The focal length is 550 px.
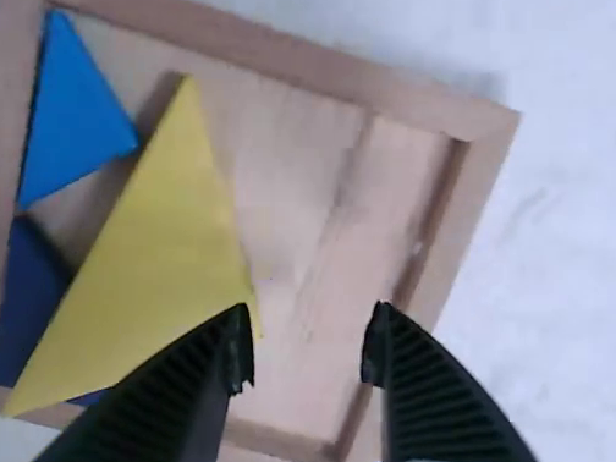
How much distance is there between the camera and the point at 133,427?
0.09 metres

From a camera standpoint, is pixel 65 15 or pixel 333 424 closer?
pixel 65 15

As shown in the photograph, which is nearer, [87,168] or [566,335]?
[87,168]

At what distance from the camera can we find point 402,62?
13.8 centimetres

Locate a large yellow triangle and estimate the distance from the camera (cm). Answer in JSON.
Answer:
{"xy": [147, 284], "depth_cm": 14.6}

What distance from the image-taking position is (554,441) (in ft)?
0.56

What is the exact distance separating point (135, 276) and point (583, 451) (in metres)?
0.15

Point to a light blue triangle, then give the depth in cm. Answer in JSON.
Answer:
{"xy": [69, 113], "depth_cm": 13.1}

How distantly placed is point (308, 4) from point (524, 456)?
0.11 metres

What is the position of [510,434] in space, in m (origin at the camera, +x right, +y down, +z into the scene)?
(0.032, 0.032, 0.087)

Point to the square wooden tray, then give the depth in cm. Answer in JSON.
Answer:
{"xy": [473, 197], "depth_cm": 14.6}

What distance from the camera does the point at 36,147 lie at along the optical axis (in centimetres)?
13.3

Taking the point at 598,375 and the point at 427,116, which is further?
the point at 598,375

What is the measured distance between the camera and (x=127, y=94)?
13.8 cm

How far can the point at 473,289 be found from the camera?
0.514 feet

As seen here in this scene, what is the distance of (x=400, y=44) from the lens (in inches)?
5.38

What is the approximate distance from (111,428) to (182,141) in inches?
2.87

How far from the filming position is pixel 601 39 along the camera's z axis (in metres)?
0.14

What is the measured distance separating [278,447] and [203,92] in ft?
0.34

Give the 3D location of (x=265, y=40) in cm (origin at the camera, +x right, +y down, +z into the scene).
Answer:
(-1.0, -4.5, 13.1)
